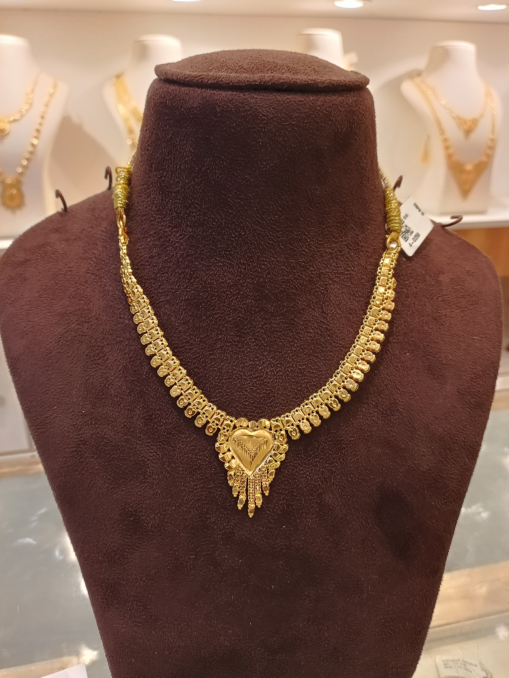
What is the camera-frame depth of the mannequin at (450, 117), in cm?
116.2
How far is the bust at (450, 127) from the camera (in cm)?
116.2
